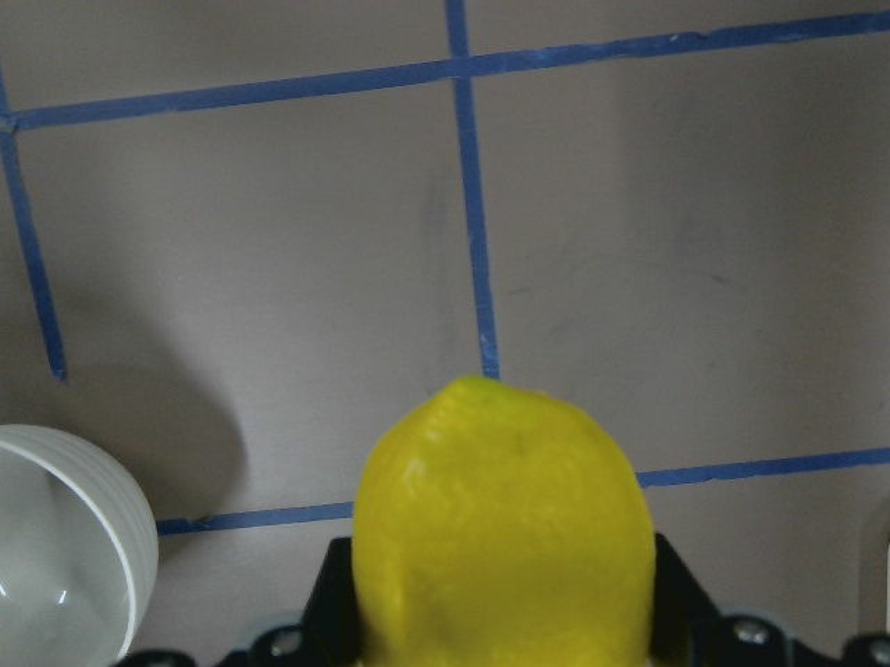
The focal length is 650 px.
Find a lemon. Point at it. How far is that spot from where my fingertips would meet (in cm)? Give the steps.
Where the fingertips would meet: pixel (496, 567), depth ≈ 16.0 cm
Lemon: pixel (505, 538), depth ≈ 13.1 cm
Forward = object depth - fingertip depth = 13.1 - 16.0 = -2.9 cm
Right of the fingertips ≈ 0.0 cm
Down from the fingertips ≈ -1.6 cm
Distance = √(forward² + right² + down²) = √((-2.9)² + 0.0² + (-1.6)²) = 3.3 cm
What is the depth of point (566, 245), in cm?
34.9
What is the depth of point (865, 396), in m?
0.37
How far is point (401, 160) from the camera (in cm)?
33.9
